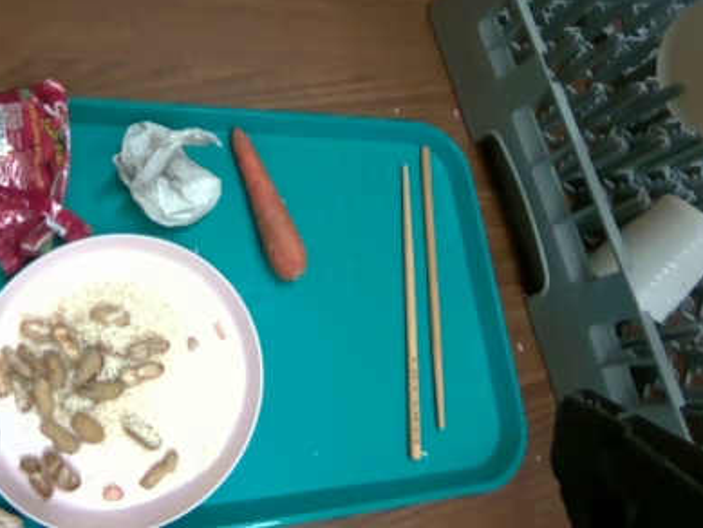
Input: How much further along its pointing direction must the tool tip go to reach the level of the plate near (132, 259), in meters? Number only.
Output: 0.278
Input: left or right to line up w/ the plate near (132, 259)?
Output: left
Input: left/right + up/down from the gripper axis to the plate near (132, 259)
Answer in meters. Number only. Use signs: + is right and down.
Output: [-0.100, 0.142]
